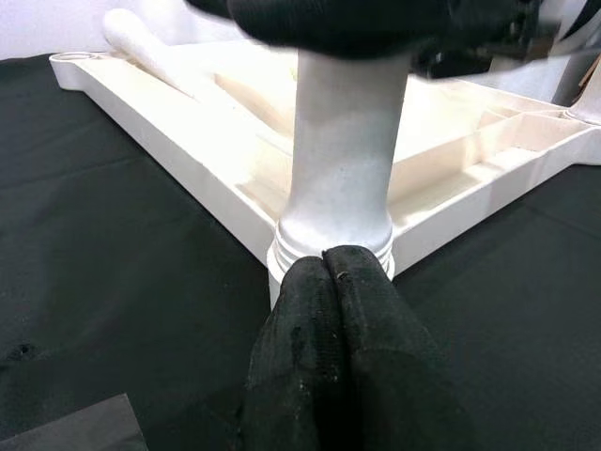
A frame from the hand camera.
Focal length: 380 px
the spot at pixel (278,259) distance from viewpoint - 6.0 inches
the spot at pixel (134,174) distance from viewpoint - 11.5 inches
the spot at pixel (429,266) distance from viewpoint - 9.0 inches
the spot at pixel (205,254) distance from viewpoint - 8.7 inches
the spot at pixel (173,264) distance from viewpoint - 8.4 inches
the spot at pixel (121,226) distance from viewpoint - 9.4 inches
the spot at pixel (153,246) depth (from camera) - 8.9 inches
